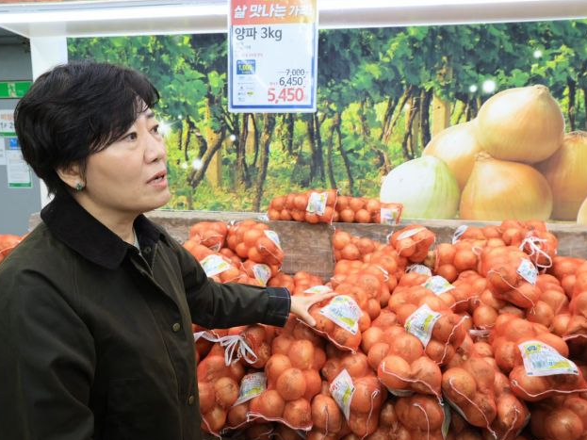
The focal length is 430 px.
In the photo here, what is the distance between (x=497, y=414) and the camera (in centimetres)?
136

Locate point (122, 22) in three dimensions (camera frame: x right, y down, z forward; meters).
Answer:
(-1.37, -1.59, 3.45)

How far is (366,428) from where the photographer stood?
140 centimetres

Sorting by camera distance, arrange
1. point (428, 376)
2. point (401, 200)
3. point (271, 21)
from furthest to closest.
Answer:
point (401, 200)
point (271, 21)
point (428, 376)

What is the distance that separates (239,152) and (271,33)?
44.8 inches

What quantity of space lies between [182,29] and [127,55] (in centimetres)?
60

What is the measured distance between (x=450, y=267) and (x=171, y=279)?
4.88ft

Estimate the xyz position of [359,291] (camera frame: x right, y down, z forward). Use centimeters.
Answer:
(27, 29, 176)

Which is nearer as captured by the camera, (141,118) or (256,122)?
(141,118)

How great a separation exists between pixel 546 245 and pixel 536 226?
27cm

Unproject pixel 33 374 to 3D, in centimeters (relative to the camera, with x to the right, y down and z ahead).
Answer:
(-53, 32, 89)

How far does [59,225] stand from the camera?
107 centimetres

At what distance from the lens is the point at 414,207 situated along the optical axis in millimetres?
3548

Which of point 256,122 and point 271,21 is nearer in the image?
point 271,21

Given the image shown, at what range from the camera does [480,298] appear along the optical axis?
1.91m

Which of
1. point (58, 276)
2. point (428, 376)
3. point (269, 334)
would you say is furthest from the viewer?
point (269, 334)

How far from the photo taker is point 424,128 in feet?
11.5

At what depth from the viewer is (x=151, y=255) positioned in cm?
127

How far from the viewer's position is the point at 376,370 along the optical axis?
1478 millimetres

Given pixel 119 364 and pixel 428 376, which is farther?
pixel 428 376

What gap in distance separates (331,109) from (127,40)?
1.91 metres

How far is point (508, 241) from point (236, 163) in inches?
92.8

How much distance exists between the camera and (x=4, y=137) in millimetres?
5151
